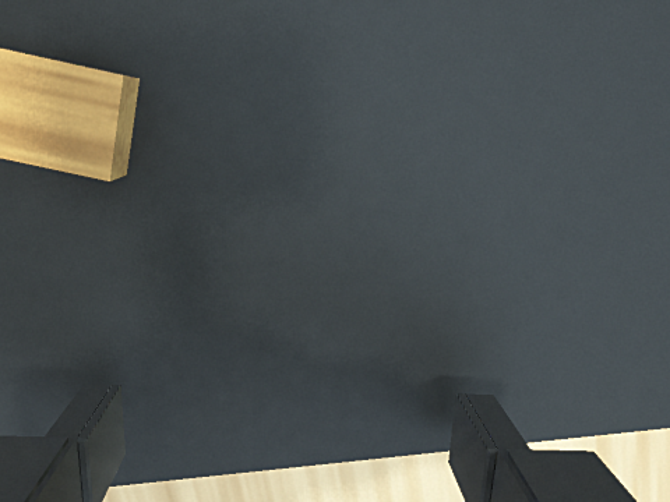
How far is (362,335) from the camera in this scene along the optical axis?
130mm

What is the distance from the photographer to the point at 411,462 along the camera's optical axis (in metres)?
0.14

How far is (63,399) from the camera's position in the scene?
0.427 feet

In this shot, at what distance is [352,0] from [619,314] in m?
0.09

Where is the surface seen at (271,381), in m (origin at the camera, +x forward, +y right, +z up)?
(0.132, -0.016, -0.032)

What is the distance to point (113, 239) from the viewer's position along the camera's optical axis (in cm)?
12.1

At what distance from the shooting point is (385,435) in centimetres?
13.8

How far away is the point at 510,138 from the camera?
12.1 cm

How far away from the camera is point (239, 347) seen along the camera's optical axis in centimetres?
12.9

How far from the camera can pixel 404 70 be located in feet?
0.38

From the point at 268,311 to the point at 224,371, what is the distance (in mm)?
19

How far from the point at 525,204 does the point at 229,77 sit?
7.1 cm

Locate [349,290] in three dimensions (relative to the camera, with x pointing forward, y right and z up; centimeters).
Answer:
(12.7, 0.3, -0.9)

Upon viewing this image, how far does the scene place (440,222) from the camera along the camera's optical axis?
0.408ft

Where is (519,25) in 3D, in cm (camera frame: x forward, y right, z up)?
(11.5, 3.8, 4.6)

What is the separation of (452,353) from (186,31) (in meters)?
0.10
